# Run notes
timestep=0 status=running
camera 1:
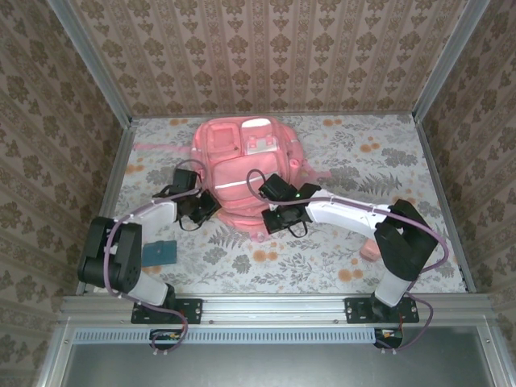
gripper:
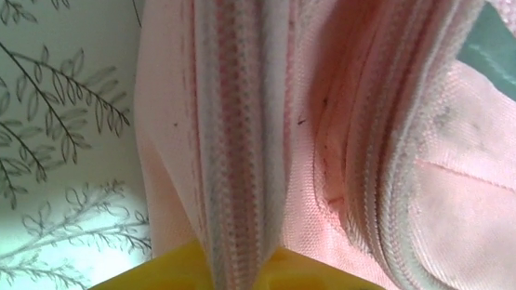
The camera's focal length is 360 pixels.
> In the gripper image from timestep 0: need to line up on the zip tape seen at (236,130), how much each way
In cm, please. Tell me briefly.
Shift it 0.0cm to the right and 4.3cm up.
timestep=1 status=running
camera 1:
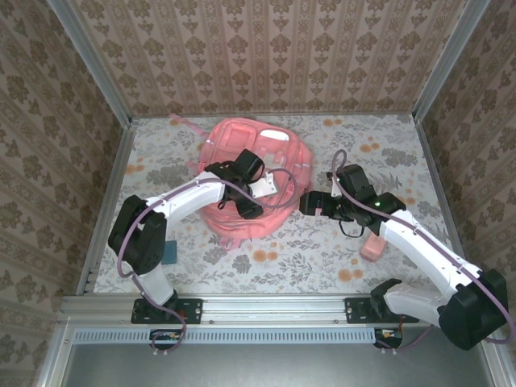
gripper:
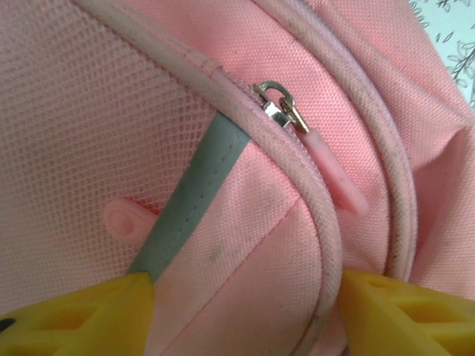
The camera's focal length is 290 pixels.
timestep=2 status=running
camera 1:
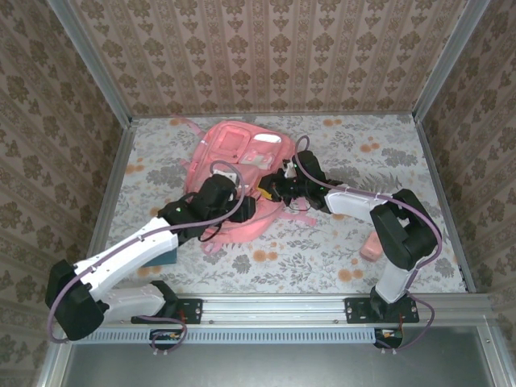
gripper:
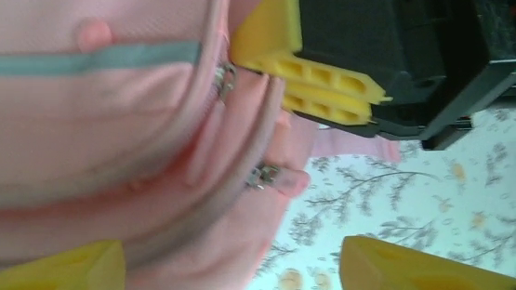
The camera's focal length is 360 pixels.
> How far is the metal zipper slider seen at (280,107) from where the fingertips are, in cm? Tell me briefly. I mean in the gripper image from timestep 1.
5.7cm in a straight line.
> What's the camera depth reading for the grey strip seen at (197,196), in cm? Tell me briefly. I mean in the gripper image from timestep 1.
Close to 7.5cm.
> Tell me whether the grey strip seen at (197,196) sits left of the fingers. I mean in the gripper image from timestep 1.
yes
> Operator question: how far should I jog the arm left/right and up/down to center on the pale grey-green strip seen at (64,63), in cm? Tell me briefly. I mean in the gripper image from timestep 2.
Shift it 6.8cm to the left and 2.9cm up.
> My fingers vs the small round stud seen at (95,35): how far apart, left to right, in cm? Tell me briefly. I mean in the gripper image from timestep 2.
For the small round stud seen at (95,35): 5.6cm to the left.
